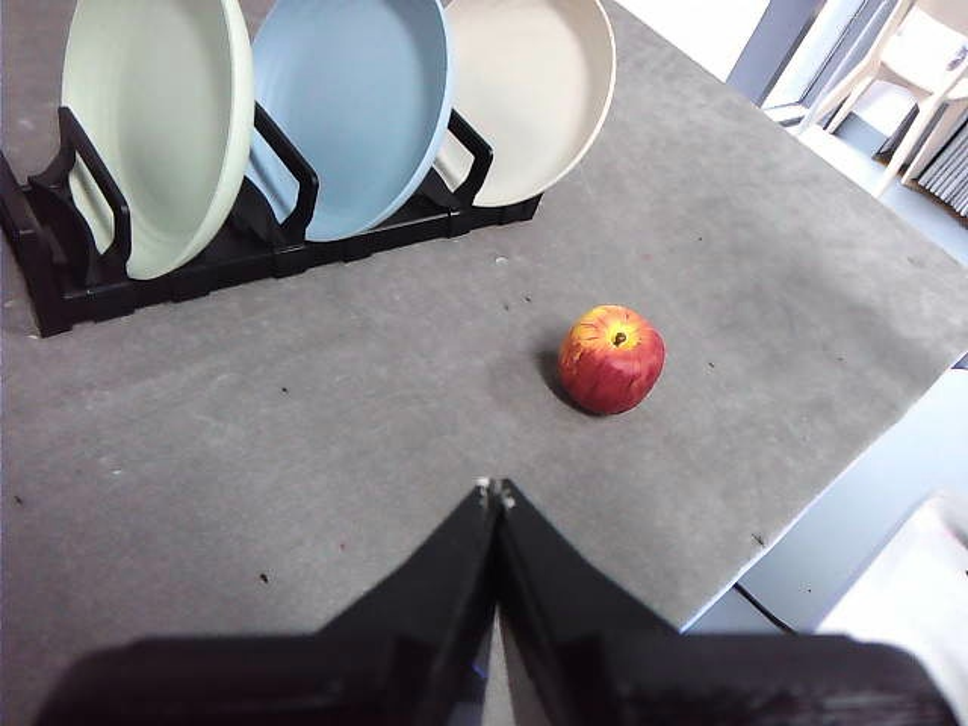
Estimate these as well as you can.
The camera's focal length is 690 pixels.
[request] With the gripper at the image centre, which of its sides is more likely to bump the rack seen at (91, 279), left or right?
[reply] left
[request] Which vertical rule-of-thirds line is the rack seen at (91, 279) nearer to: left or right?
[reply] left
